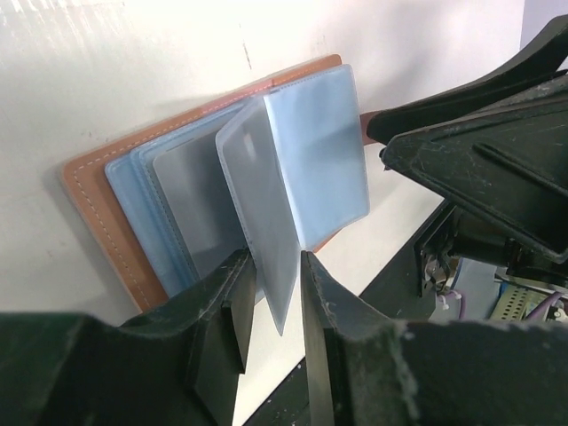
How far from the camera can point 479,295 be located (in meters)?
0.604

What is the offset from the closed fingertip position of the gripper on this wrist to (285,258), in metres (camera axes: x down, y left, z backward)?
(0.005, -0.003, -0.025)

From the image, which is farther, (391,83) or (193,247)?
(391,83)

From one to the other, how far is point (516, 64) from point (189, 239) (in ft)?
0.618

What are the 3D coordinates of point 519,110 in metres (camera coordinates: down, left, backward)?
(-0.042, -0.092, -0.136)

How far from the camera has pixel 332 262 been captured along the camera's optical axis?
243 millimetres

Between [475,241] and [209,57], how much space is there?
344 mm

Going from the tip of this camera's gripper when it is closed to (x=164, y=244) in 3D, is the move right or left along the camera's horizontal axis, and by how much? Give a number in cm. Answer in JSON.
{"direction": "left", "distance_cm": 4.3}

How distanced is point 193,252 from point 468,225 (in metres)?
0.338

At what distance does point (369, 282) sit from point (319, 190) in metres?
0.126

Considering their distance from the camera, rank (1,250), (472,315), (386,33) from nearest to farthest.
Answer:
(1,250) → (386,33) → (472,315)

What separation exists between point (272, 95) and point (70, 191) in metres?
0.096

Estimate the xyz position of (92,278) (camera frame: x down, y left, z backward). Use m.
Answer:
(0.022, 0.071, -0.125)

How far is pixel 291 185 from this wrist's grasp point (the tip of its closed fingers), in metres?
0.048

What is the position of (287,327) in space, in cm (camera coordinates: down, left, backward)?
(7.0, 0.0, -21.9)

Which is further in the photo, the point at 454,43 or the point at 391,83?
the point at 454,43

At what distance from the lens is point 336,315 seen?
0.078m

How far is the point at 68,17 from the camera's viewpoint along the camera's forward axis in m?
0.105

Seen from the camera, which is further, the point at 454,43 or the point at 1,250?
the point at 454,43

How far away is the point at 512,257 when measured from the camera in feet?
1.133

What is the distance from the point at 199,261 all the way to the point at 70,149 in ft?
0.207

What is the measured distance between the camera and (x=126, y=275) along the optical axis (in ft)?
0.428

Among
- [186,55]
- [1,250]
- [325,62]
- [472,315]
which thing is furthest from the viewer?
[472,315]

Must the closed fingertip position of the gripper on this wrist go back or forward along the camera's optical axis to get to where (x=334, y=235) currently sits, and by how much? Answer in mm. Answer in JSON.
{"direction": "forward", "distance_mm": 88}

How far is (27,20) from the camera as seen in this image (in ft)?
0.321

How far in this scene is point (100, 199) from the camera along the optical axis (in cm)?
11.8

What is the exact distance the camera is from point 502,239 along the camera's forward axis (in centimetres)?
35.5
